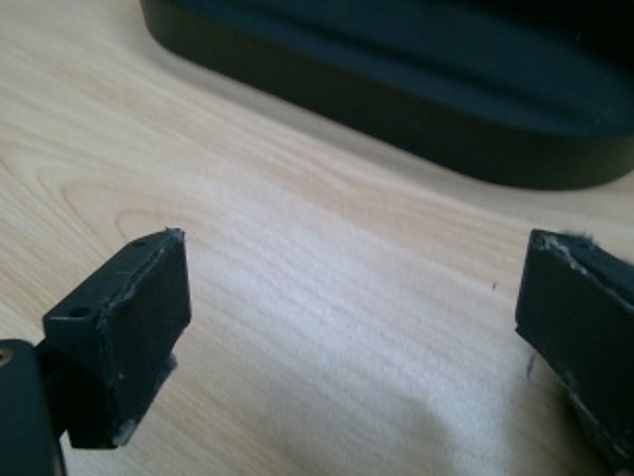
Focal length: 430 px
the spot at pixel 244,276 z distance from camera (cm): 15
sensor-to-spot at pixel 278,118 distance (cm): 20
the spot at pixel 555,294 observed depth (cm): 8
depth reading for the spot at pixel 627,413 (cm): 7
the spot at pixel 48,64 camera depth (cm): 22
